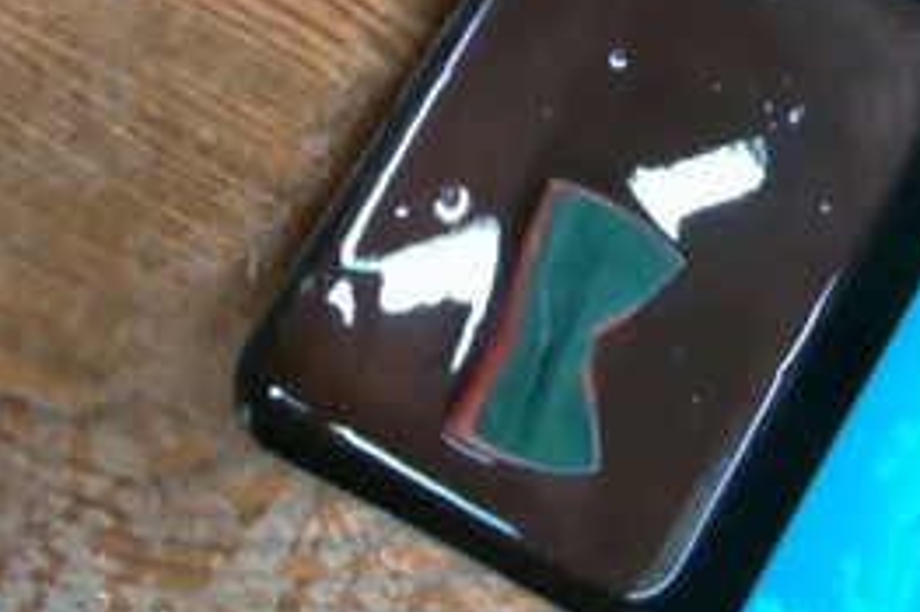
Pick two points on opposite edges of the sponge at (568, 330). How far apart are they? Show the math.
Real size ≈ 9.6 cm
Opposite edges: (515, 460), (619, 208)
Apparent size = √((619 − 515)² + (460 − 208)²) = 273 px
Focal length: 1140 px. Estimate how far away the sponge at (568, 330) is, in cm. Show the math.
Depth = focal length × real size ÷ apparent size = 1140 × 9.6 ÷ 273 = 40.1 cm
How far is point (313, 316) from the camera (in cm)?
38.2
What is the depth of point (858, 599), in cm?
43.4
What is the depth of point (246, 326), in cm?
37.9
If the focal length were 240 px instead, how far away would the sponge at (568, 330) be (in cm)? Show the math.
Depth = focal length × real size ÷ apparent size = 240 × 9.6 ÷ 273 = 8.4 cm
